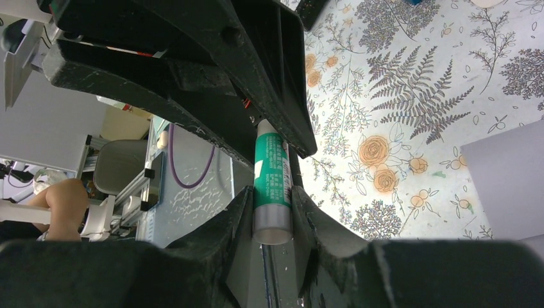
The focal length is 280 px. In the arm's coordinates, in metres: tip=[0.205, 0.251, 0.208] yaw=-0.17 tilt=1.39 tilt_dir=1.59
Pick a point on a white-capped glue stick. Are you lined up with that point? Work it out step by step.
White-capped glue stick: pixel (272, 224)
Going straight down, the gripper lands at: (415, 235)
Error right in the image ≈ 0.013 m, after correcting for the viewing angle (in raw pixels, the point is left of the landing spot)
Error up in the image ≈ -0.021 m, after correcting for the viewing angle (in raw pixels, the point is above the landing spot)
Image right, in the arm's axes = (cos(yaw), sin(yaw)) = (cos(-0.17), sin(-0.17)) = (0.986, -0.169)
Image up, in the arm's axes = (-sin(yaw), cos(yaw)) = (0.169, 0.986)
Move = error right · image right + error up · image up = 0.013 · (0.986, -0.169) + (-0.021) · (0.169, 0.986) = (0.009, -0.023) m
Target = tip + move = (0.205, 0.251) + (0.009, -0.023) = (0.214, 0.228) m
Length of the move = √(0.009² + (-0.023)²) = 0.025 m
Lined up (within 0.02 m)? 0.025 ≥ 0.02, so no
